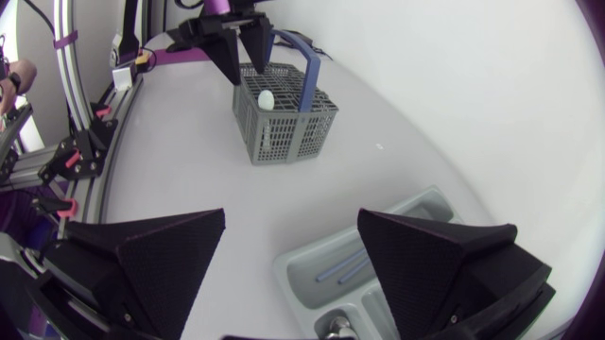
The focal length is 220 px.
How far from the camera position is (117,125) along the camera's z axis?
1.082 ft

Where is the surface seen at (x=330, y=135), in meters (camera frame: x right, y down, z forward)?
(0.089, -0.058, 0.521)

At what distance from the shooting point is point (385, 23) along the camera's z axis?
2.328 ft

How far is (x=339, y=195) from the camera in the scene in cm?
38.4

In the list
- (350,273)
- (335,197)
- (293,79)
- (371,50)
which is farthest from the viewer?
(371,50)

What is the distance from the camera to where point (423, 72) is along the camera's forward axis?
62.3 cm

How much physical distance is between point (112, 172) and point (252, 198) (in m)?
0.276

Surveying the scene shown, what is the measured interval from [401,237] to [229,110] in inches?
19.92

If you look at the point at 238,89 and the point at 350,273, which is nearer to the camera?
the point at 350,273

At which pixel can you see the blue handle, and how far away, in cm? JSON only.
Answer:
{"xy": [310, 79], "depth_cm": 30.5}

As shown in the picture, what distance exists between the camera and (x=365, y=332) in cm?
18.6

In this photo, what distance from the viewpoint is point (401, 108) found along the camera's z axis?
0.746m

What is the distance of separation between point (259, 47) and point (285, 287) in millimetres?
327

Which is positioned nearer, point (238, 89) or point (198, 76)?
point (238, 89)

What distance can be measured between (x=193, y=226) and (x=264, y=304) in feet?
0.705

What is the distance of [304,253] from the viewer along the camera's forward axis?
0.252 metres

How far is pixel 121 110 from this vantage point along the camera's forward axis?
366 mm

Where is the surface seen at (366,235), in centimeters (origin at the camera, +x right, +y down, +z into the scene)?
(3.7, 3.9, 10.2)
